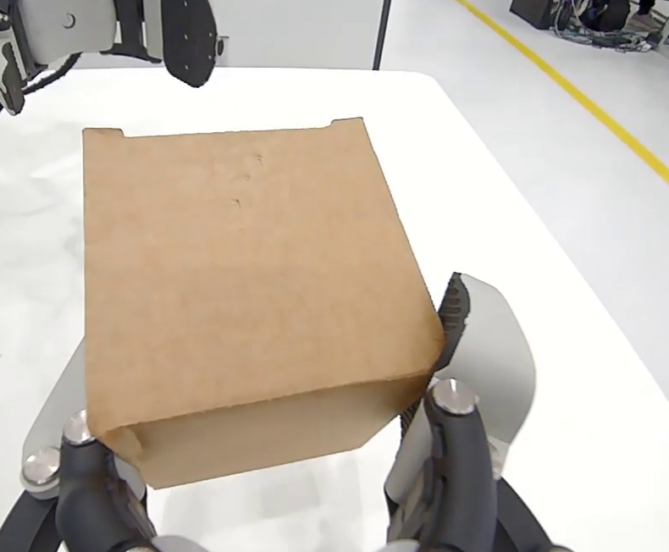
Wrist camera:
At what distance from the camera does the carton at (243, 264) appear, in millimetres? Approximately 93mm
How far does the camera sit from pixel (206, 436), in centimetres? Approximately 8.6cm
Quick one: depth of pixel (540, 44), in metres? Approximately 2.943m
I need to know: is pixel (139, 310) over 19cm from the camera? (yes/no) No
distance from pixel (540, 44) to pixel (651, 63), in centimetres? Approximately 84.9cm
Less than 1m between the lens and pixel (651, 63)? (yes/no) No
